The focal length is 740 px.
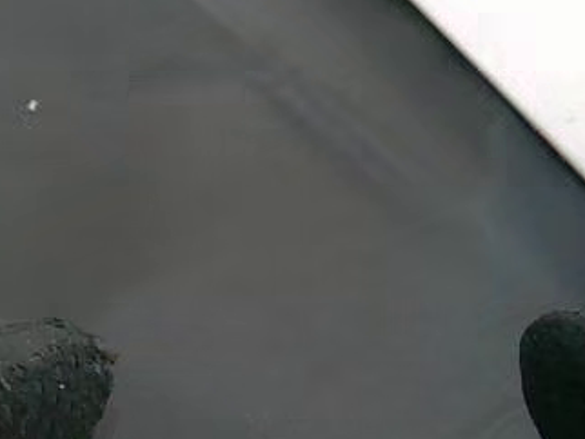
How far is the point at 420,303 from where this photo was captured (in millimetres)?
211

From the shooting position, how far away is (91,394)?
94 millimetres

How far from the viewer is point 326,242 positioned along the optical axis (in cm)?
21.9

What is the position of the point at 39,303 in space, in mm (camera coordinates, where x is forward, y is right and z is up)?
(170, -60, -20)

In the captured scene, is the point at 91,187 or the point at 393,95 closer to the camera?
the point at 91,187

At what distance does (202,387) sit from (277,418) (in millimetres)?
18

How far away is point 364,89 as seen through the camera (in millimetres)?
287

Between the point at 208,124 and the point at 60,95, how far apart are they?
4.8 centimetres

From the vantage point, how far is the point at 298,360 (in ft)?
0.596

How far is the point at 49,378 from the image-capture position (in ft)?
0.273

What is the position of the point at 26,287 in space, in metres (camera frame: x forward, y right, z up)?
(0.173, -0.064, -0.016)

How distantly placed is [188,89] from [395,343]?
117 millimetres

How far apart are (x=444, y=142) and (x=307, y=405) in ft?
0.445

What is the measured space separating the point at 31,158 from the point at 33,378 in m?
0.137

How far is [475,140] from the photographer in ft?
0.915

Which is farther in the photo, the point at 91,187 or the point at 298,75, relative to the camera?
the point at 298,75

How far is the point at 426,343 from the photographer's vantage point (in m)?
0.199

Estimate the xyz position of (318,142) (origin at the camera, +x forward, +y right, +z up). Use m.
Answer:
(0.256, 0.009, 0.026)

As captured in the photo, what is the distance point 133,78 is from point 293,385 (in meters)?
0.127

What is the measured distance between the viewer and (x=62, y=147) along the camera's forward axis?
8.37 inches
